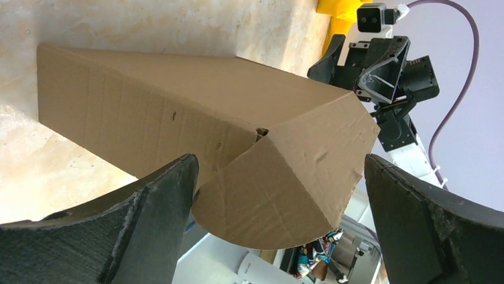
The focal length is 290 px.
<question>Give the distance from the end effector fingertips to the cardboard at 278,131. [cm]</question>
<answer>1.5cm</answer>
